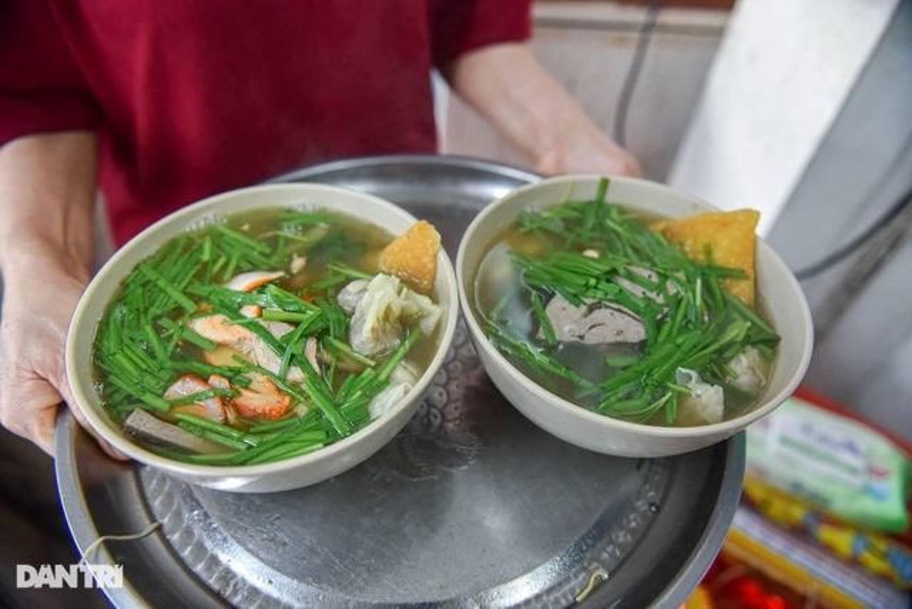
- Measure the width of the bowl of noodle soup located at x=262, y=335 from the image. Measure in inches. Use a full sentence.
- The breadth of the bowl of noodle soup located at x=262, y=335 is about 7.0 inches.
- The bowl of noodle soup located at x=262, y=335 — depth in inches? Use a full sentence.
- The bowl of noodle soup located at x=262, y=335 is at a depth of 13.3 inches.
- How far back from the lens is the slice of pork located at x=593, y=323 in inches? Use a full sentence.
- From the lens, the slice of pork located at x=593, y=323 is about 14.5 inches away.
